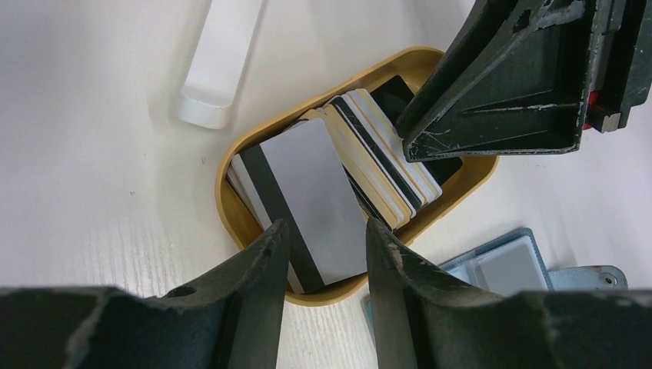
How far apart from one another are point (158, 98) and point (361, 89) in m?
0.126

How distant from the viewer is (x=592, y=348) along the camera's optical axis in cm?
3.0

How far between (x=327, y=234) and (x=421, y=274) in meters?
0.098

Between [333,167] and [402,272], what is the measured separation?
101 millimetres

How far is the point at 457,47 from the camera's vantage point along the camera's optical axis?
0.566 ft

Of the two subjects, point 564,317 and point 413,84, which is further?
point 413,84

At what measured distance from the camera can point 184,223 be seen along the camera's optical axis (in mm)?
197

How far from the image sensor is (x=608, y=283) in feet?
0.818

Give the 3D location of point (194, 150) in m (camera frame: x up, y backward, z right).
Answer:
(0.022, -0.206, -0.085)

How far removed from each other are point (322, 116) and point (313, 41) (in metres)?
0.082

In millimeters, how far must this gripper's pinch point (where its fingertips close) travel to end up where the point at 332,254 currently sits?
35

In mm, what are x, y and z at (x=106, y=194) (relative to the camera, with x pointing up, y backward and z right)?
(-5, -187, -127)

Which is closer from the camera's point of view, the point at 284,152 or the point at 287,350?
the point at 284,152

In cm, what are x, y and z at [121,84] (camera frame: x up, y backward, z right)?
(6.1, -19.9, -12.7)

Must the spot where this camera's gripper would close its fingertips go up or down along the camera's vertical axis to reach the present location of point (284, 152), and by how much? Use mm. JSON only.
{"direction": "up", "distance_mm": 36}

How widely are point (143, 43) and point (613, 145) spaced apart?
426 mm

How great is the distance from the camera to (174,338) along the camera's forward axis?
0.045 m

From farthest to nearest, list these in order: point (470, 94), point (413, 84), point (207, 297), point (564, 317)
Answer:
point (413, 84) → point (470, 94) → point (207, 297) → point (564, 317)

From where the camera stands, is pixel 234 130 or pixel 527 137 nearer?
pixel 527 137

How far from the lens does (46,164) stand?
0.180 meters

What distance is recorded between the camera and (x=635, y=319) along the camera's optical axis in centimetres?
3.2

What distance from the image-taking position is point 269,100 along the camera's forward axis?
227 mm

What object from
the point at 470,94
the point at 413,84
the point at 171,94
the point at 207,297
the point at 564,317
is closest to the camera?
the point at 564,317

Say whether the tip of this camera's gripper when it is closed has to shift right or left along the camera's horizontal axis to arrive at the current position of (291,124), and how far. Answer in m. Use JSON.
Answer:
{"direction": "left", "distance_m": 0.021}

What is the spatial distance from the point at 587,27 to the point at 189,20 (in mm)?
220

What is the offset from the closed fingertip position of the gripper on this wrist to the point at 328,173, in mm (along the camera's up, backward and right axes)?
(25, -30, 1)

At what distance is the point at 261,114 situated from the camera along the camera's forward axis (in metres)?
0.223
